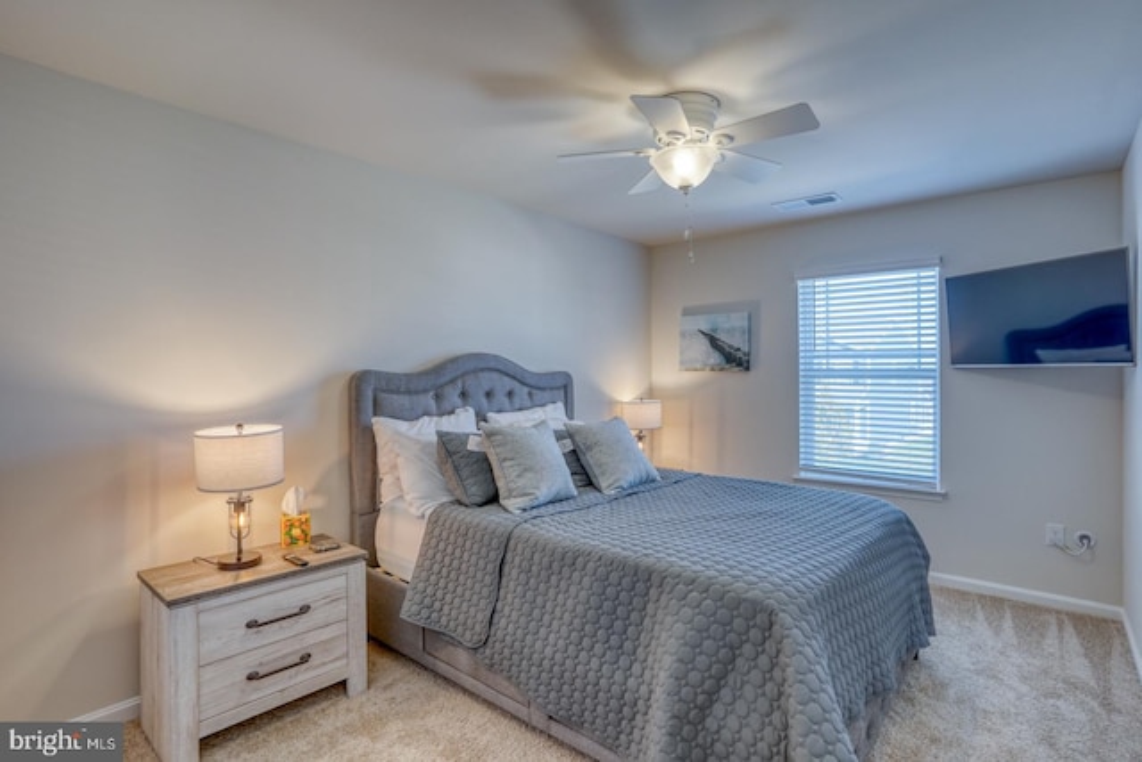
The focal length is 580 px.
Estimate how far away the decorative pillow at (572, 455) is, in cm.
326.6
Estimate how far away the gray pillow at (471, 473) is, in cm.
278.9
